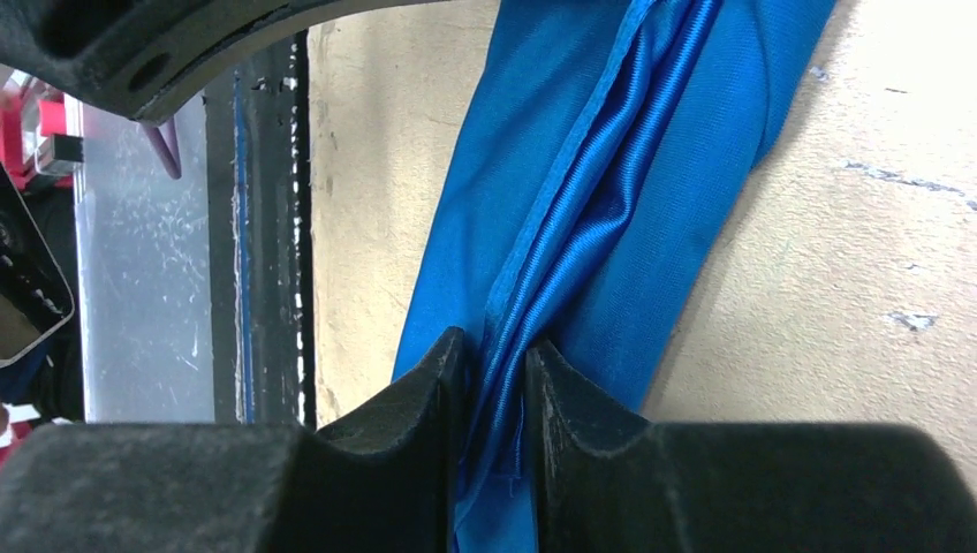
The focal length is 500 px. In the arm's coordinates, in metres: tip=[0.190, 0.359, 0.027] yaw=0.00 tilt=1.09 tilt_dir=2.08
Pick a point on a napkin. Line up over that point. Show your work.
Napkin: at (646, 172)
Where the gripper would land: (492, 335)
Offset right in the picture ≈ 0.048 m
Offset up in the picture ≈ 0.042 m
Picture right, in the arm's axes = (cos(yaw), sin(yaw)) = (cos(0.00), sin(0.00)) = (1.000, 0.000)
Picture up, in the arm's axes = (-sin(yaw), cos(yaw)) = (0.000, 1.000)
Move = offset right × picture right + offset up × picture up = 0.048 × (1.000, 0.000) + 0.042 × (0.000, 1.000) = (0.048, 0.042) m
New position = tip + move = (0.190, 0.359) + (0.048, 0.042) = (0.238, 0.401) m
Length of the move = √(0.048² + 0.042²) = 0.064 m
Lined up before moving (within 0.02 m)? 0.064 ≥ 0.02, so no
